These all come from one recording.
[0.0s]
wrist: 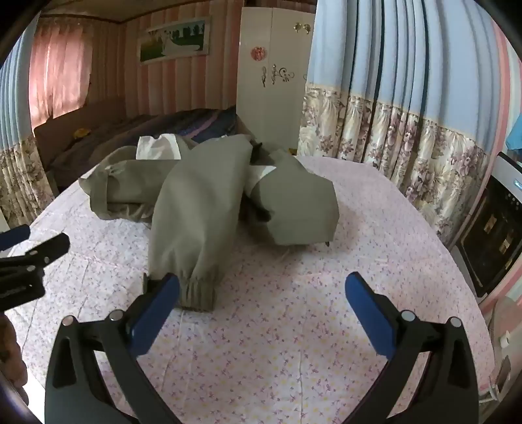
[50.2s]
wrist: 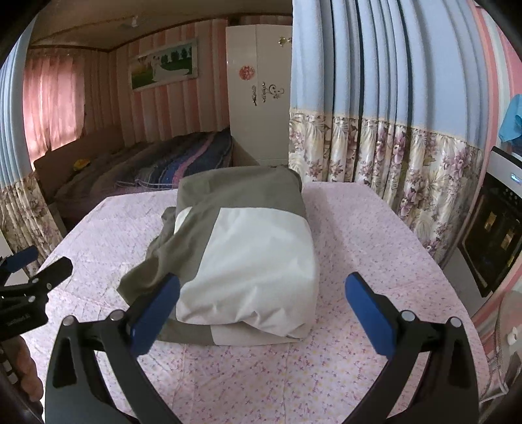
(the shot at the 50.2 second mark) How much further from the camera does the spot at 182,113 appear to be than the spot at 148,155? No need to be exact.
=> 0.87 m, approximately.
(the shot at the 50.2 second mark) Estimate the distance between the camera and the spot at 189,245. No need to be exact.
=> Close to 0.26 m.
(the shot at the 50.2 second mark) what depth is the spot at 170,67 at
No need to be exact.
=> 2.39 m from the camera.
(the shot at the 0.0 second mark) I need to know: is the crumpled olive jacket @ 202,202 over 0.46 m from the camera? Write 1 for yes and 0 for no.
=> 0
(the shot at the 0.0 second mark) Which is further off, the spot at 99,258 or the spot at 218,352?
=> The spot at 99,258 sits farther back.
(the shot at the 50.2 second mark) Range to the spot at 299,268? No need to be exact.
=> The camera is 0.22 m from the spot at 299,268.
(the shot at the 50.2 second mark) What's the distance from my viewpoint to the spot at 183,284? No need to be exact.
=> I'd say 0.22 m.
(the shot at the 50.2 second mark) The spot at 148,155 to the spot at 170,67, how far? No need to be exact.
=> Looks like 1.78 m.
